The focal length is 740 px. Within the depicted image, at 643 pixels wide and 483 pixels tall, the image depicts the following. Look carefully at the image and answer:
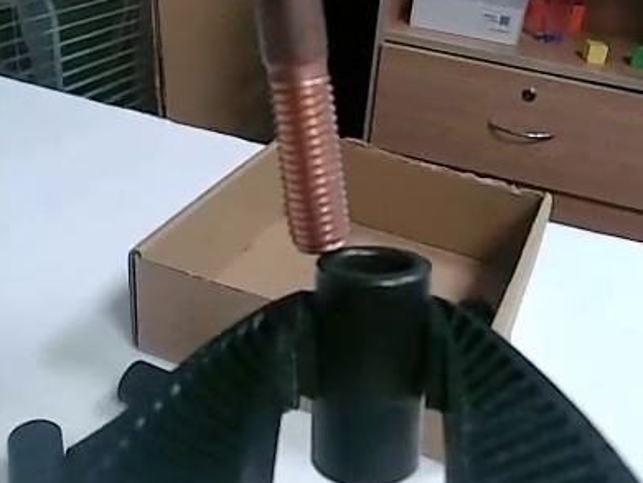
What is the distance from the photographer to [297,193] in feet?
0.38

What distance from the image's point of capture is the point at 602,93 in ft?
3.62

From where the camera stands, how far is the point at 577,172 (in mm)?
1186

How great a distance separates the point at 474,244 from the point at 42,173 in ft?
0.87

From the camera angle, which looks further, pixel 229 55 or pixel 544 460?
pixel 229 55

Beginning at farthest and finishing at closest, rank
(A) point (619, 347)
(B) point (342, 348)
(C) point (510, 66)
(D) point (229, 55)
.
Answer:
(D) point (229, 55), (C) point (510, 66), (A) point (619, 347), (B) point (342, 348)

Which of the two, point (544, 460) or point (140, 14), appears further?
point (140, 14)

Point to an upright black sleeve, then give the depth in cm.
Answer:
(371, 375), 12.5 cm

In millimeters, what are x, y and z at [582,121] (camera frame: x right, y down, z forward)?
(414, -191, 1139)

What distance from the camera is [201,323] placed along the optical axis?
313mm

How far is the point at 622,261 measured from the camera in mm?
434

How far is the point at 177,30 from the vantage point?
4.098 feet

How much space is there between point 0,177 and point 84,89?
0.80 metres

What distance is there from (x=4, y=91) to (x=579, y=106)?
0.85 metres

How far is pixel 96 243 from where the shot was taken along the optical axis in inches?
16.14

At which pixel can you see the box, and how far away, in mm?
(206,259), 370 mm

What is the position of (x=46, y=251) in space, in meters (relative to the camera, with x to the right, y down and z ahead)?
(-0.140, 0.005, 0.400)

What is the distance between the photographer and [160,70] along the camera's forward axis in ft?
4.09

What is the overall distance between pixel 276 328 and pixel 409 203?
307 millimetres
